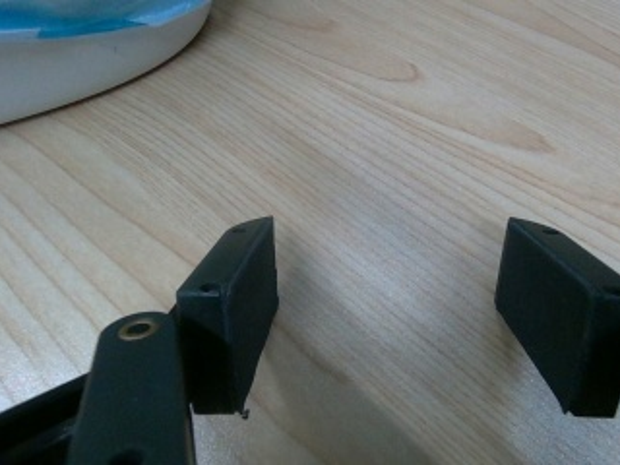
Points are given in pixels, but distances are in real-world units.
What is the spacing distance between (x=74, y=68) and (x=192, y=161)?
48 millimetres

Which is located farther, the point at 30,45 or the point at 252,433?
the point at 30,45

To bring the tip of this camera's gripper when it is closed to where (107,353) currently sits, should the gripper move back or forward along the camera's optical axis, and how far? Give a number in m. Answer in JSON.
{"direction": "back", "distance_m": 0.048}

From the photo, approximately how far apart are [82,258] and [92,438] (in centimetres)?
8.8

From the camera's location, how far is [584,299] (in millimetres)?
63

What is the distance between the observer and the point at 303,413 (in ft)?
0.328

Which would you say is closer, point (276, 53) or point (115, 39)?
point (115, 39)

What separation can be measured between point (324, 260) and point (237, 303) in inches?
1.95

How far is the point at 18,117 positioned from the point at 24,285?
0.207 ft

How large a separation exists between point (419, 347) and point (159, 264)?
0.247 ft

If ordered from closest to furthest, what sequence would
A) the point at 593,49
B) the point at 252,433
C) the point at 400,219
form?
1. the point at 252,433
2. the point at 400,219
3. the point at 593,49

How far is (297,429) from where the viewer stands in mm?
98

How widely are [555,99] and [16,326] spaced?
180mm

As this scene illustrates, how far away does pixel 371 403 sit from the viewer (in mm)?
99

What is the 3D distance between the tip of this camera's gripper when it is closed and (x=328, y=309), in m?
0.018

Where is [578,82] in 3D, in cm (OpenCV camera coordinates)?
(9.7, -5.5, 14.4)

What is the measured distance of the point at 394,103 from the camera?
0.145 metres

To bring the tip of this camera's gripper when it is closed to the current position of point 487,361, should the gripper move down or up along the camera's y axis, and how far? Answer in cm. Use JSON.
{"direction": "down", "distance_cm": 2.4}

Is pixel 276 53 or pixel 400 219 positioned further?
pixel 276 53

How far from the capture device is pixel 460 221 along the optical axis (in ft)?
0.396

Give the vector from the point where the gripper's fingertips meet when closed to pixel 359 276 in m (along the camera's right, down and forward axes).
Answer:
(-0.005, 0.004, 0.005)

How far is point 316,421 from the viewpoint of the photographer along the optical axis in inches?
3.89

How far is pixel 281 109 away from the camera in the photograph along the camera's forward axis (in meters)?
0.148

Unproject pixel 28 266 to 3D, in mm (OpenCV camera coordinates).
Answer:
(-80, 10, 126)

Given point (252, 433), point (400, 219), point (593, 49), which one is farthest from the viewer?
point (593, 49)

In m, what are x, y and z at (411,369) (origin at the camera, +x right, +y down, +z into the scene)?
(0.025, 0.034, 0.102)

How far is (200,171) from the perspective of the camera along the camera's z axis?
5.44 inches
